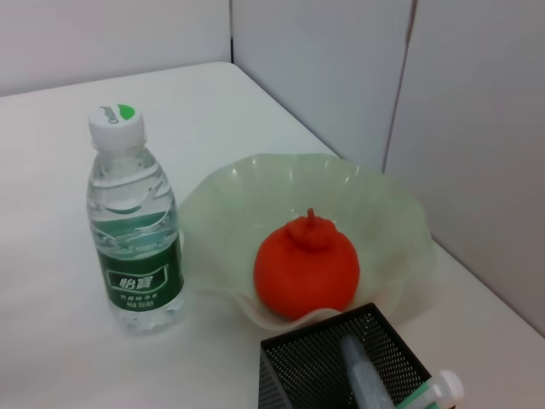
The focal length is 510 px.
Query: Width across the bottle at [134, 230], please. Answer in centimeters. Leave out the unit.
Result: 5.8
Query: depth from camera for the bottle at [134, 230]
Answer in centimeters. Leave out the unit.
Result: 34.5
